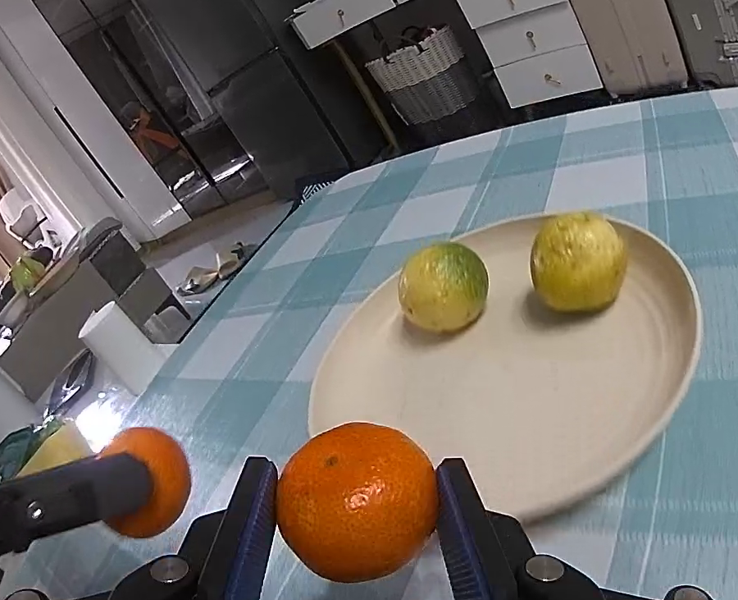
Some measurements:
- Which object has the greater depth, point [129, 438] or point [97, 403]?
A: point [97, 403]
B: point [129, 438]
- A
- Compute the depth of point [424, 418] in camera coordinates.
A: 5 cm
B: 25 cm
C: 15 cm
D: 9 cm
- B
- Which is at a greater distance from the camera, point [512, 599] or point [197, 456]?
A: point [197, 456]
B: point [512, 599]
- A
- Which one is more in the foreground, point [257, 59] or point [494, 144]?
A: point [494, 144]
B: point [257, 59]
- A
- Quick check: how far is point [512, 599] from point [97, 403]?
A: 85 cm
B: 20 cm
C: 42 cm
D: 172 cm
- A
